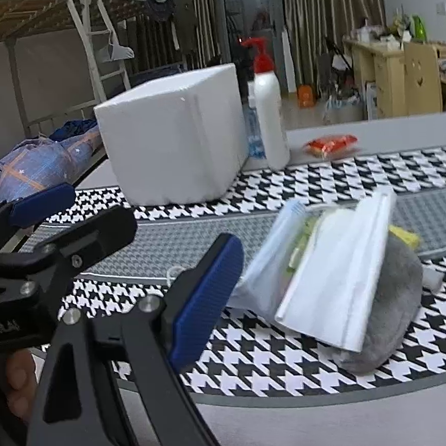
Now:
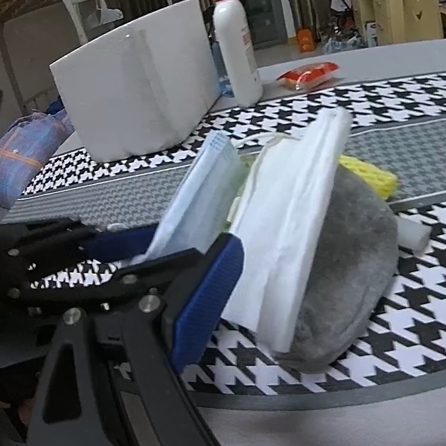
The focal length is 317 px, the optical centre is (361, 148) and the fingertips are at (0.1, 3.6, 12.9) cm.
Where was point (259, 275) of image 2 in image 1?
[335, 300]
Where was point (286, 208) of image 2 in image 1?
[353, 257]
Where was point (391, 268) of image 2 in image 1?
[417, 301]
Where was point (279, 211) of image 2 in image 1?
[348, 259]
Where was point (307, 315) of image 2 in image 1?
[368, 329]
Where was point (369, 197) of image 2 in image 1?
[406, 251]
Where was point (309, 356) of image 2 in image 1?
[368, 358]
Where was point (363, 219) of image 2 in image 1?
[402, 265]
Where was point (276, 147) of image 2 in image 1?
[334, 214]
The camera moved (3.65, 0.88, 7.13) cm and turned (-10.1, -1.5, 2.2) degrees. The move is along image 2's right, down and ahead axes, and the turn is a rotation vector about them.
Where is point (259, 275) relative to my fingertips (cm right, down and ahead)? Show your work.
In image 1: (335, 300)
Lens distortion: too large to triangulate
Depth ≈ 12.6 cm
Right of the camera ≈ -4.5 cm
Down from the camera ≈ 5.5 cm
Offset = (right, down, depth) − fingertips = (-4.5, 5.5, 12.6) − (0.1, 3.6, 12.9) = (-4.6, 1.9, -0.3) cm
Between the fingers? maybe
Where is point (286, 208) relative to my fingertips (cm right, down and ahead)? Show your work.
In image 1: (353, 257)
Lens distortion: small
Without the rotation = (353, 257) rotated by (10.1, 1.5, -2.2) degrees = (364, 198)
Parallax in x = 364 − 286 = 78 px
Pixels from centre = 364 − 361 = 3 px
Depth = (focal length × move right − pixels from centre × move ahead) / parallax = (317 × 3.65 − 3 × 7.13) / 78 = (1157.05 − 21.39) / 78 = 1135.66 / 78 = 14.6 cm
Right of the camera ≈ -3.6 cm
Down from the camera ≈ 2.8 cm
Offset = (right, down, depth) − fingertips = (-3.6, 2.8, 14.6) − (0.1, 3.6, 12.9) = (-3.7, -0.8, 1.7) cm
Between the fingers? no
